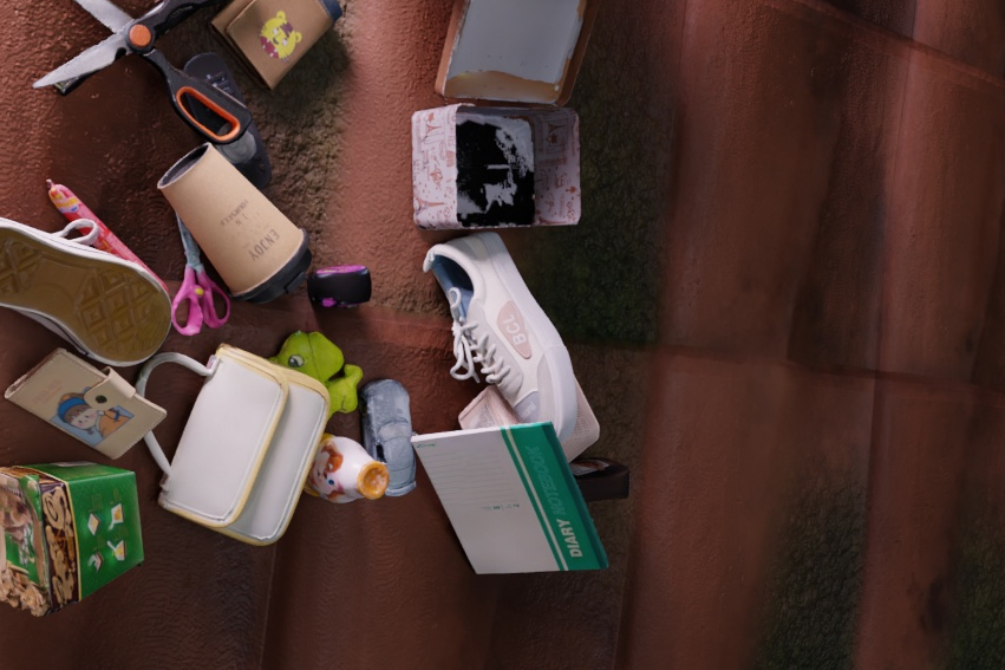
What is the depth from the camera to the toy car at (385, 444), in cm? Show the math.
Opposite edges: (383, 378), (393, 496)
Real span parallel to the image plane ~ 12.2 cm
Span in pixels = sqrt((393 - 383)**2 + (496 - 378)**2) = 118 px
Focal length ~ 1080 px
Distance from the camera = focal length * real span / span in pixels = 1080 * 12.2 / 118 = 111.7 cm
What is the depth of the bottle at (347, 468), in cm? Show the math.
Opposite edges: (313, 460), (387, 487)
Real span parallel to the image plane ~ 7.6 cm
Span in pixels = sqrt((387 - 313)**2 + (487 - 460)**2) = 79 px
Distance from the camera = focal length * real span / span in pixels = 1080 * 7.6 / 79 = 103.9 cm
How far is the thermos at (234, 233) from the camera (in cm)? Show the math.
Opposite edges: (192, 149), (290, 293)
Real span parallel to the image plane ~ 15.7 cm
Span in pixels = sqrt((290 - 192)**2 + (293 - 149)**2) = 174 px
Distance from the camera = focal length * real span / span in pixels = 1080 * 15.7 / 174 = 97.4 cm
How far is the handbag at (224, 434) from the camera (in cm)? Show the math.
Opposite edges: (135, 385), (316, 453)
Real span parallel to the image plane ~ 17.6 cm
Span in pixels = sqrt((316 - 135)**2 + (453 - 385)**2) = 193 px
Distance from the camera = focal length * real span / span in pixels = 1080 * 17.6 / 193 = 98.5 cm
